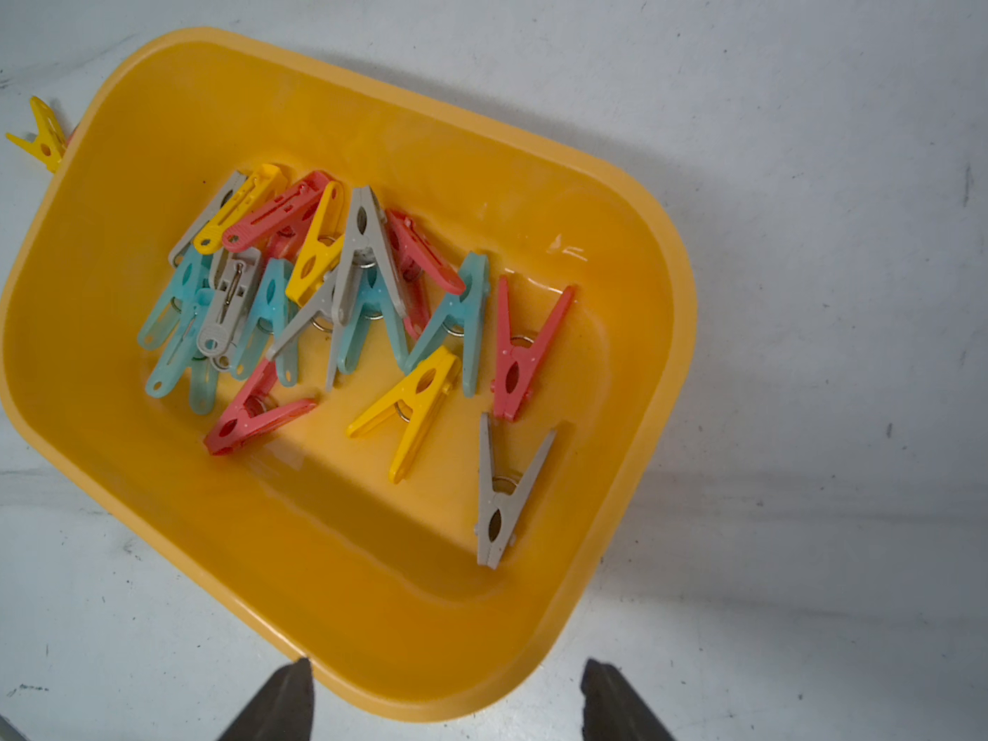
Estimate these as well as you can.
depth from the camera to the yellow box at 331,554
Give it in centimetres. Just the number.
20.1
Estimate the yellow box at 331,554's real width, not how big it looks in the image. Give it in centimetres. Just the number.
16.7
